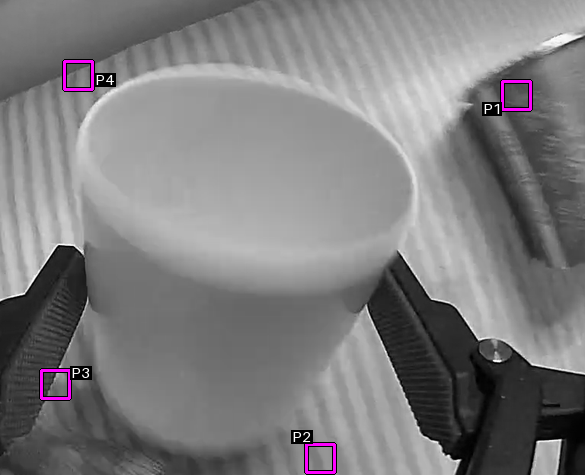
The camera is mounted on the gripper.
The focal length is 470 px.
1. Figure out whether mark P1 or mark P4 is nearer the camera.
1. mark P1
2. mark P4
1.
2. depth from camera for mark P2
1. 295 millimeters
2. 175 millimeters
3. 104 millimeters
2.
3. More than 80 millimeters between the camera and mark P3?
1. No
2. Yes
2.
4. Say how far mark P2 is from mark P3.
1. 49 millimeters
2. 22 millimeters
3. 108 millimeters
3.
